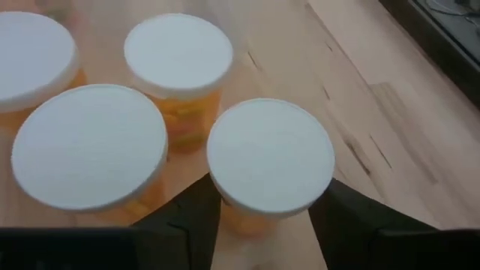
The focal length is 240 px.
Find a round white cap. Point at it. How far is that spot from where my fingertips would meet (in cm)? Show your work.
Where the fingertips would meet: at (264, 177), depth: about 10.9 cm
Round white cap: at (178, 49), depth: about 10.1 cm
Ahead = object depth - fingertip depth = 10.1 - 10.9 = -0.8 cm
Right of the fingertips: about -3.6 cm
Down from the fingertips: about -5.4 cm
Total distance = sqrt(ahead^2 + right^2 + down^2) = sqrt((-0.8)^2 + (-3.6)^2 + (-5.4)^2) = 6.5 cm
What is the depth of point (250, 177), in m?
0.08
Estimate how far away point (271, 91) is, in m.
0.19
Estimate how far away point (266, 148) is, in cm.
8.5
